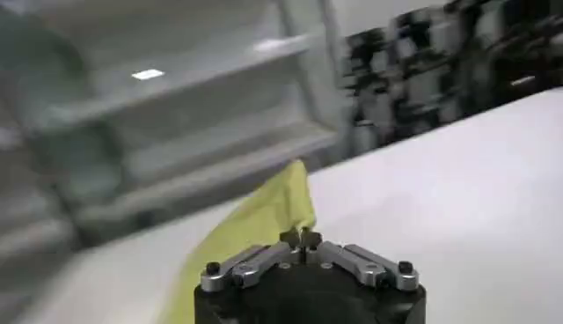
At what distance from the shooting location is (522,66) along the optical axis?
1.259 m

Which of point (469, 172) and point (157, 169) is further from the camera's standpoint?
point (157, 169)

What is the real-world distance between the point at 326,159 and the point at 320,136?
35.8 cm

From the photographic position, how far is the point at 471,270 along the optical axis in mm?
299

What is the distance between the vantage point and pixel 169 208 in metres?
1.398

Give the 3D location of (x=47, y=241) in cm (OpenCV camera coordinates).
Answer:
(-80.8, 26.1, 99.2)

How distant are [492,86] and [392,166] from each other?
109.0cm

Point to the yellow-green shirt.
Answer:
(265,216)

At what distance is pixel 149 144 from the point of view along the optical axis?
1.341 m

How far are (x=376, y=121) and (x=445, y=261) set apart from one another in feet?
3.269

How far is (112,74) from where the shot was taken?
125.0 centimetres

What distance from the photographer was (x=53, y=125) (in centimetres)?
92.0

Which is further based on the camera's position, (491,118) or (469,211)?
(491,118)

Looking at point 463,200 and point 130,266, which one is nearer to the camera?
point 463,200

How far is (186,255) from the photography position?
487 mm

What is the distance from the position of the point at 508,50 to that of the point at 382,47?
0.642m

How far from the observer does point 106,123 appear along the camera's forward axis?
1271 mm

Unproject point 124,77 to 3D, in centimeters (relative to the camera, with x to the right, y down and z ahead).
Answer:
(-69.1, -38.4, 126.3)
